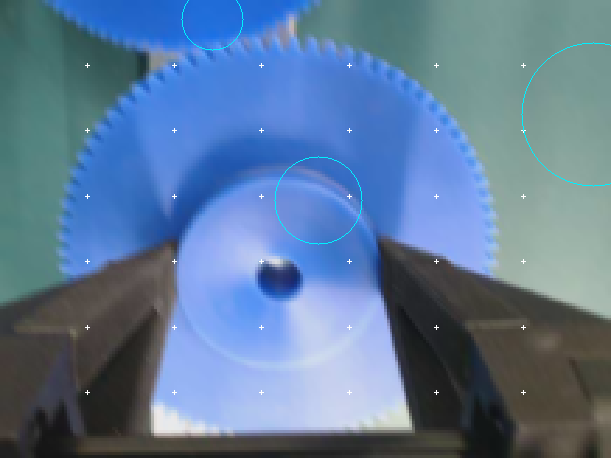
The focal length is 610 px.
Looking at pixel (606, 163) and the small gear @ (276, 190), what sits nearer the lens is the small gear @ (276, 190).
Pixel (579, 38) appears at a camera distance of 27.6 centimeters.
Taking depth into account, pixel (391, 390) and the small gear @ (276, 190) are 7.3 centimeters apart.
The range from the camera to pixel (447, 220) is 17.4 centimeters.
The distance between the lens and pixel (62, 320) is 10.1 centimeters.
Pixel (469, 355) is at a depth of 9.3 centimeters.
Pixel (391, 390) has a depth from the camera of 18.1 centimeters.
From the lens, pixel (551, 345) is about 9.2 centimeters away.
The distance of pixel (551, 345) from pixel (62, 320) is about 7.8 centimeters.
